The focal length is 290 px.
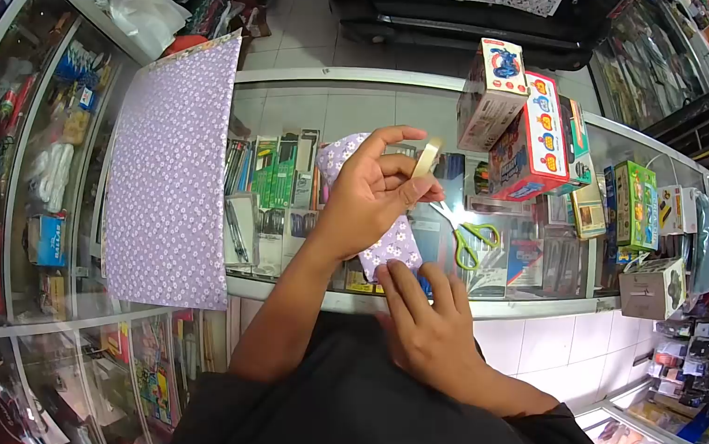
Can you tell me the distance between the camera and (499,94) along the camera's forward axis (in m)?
0.242

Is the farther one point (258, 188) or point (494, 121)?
point (258, 188)

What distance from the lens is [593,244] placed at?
1.182ft

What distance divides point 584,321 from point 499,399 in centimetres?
162.9

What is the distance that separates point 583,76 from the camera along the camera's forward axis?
1413 millimetres

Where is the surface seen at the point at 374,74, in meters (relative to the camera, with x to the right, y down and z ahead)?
(0.031, -0.238, 0.420)

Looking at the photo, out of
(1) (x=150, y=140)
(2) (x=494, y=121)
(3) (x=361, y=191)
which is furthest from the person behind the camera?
(1) (x=150, y=140)

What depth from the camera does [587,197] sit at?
359mm

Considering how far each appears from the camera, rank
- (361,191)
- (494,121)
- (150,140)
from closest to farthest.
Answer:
(361,191), (494,121), (150,140)

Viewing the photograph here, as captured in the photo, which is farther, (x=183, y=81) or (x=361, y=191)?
(x=183, y=81)

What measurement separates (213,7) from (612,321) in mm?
2854

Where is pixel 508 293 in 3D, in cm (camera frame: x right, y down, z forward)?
(33.2, 15.6, 54.2)

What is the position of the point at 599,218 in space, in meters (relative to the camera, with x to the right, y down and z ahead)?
(0.413, -0.003, 0.352)

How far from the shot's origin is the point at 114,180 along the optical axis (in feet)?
1.413

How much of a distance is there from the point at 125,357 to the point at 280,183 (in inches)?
29.45

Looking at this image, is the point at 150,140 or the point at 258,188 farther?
the point at 258,188

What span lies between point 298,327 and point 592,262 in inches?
18.62

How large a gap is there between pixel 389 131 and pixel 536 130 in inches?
6.69

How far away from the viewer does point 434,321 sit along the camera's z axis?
0.252 m

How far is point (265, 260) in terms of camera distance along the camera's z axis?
580mm

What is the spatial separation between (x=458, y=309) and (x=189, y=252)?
0.392 m

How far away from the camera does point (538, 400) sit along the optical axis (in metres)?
0.274

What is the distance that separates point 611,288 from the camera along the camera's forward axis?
0.502 metres
